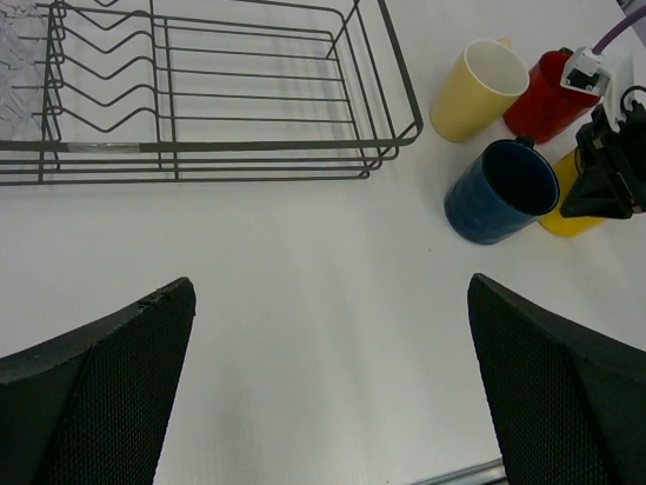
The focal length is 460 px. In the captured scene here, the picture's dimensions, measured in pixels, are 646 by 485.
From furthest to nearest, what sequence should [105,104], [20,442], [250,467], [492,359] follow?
[105,104], [250,467], [492,359], [20,442]

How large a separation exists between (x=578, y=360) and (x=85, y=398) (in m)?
0.090

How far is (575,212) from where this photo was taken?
1.600 ft

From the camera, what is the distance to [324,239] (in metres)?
0.456

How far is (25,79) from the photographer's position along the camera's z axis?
42.5 centimetres

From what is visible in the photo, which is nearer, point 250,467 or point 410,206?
point 250,467

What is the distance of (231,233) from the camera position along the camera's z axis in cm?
43.2

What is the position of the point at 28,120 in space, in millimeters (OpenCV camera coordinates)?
(-258, -107, 403)

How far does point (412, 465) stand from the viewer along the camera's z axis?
1.290 feet

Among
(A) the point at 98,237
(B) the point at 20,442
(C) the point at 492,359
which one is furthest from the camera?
(A) the point at 98,237

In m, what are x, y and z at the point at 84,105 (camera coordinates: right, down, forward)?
(-0.230, -0.132, 0.441)

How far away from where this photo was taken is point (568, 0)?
783 millimetres

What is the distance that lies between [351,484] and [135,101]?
40.4 cm

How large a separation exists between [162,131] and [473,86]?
321mm

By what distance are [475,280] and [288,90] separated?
429 millimetres

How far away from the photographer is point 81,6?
49.1cm

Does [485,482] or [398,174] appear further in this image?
[398,174]

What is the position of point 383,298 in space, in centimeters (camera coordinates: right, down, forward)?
(5.8, 5.4, 44.8)

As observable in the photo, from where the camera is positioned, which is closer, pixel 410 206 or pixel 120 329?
pixel 120 329

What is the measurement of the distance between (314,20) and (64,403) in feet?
1.938

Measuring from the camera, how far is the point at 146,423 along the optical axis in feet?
0.378

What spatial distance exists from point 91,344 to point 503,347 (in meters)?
0.094

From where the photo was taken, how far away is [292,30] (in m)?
0.560
